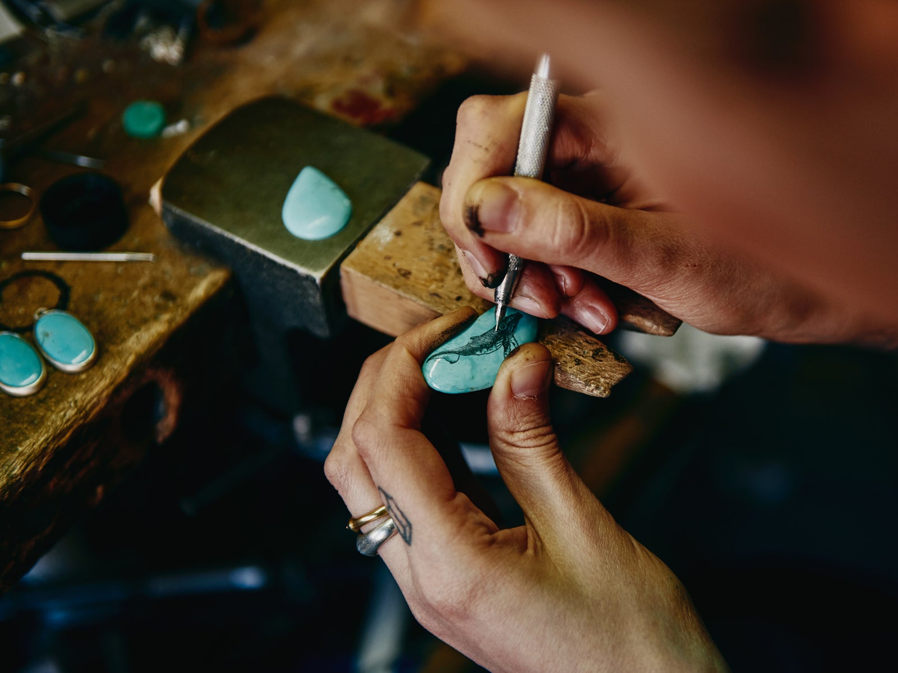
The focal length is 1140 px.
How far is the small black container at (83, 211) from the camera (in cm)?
42.3
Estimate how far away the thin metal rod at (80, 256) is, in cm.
41.9
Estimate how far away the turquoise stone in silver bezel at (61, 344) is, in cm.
38.6
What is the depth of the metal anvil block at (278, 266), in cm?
42.0
